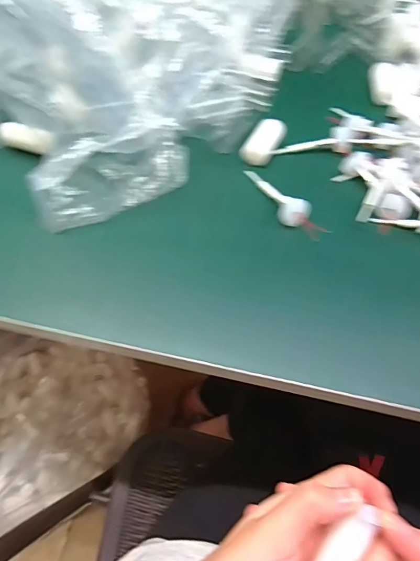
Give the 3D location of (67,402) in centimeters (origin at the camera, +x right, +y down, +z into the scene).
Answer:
(-24.6, 21.1, 69.4)

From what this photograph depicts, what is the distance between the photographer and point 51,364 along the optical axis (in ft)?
2.464

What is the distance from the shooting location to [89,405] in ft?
2.392

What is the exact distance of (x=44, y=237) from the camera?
600mm

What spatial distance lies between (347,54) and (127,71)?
250mm

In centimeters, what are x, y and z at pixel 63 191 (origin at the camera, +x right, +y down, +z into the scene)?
(-12.3, -7.4, 33.6)

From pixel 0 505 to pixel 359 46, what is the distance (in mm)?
789

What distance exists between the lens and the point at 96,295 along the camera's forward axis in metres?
0.652

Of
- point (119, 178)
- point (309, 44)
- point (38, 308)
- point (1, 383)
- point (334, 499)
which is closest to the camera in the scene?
point (334, 499)

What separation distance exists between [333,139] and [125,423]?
56.7cm

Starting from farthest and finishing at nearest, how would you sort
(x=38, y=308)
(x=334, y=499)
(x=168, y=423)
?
(x=168, y=423) → (x=38, y=308) → (x=334, y=499)

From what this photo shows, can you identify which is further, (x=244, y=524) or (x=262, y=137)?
(x=262, y=137)

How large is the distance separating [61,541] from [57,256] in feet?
2.077

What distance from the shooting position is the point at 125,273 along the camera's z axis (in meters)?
0.640

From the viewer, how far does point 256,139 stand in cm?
34.6

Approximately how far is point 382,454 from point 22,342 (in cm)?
49.9

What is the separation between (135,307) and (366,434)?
1.270 ft

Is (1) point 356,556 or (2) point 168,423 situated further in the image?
(2) point 168,423

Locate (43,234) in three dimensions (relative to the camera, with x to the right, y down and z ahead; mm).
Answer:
(-249, -69, 600)

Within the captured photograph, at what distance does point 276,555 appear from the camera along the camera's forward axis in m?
0.192

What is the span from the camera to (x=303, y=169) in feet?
1.168

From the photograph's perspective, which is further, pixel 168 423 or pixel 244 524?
pixel 168 423

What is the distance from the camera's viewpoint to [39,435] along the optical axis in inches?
25.03
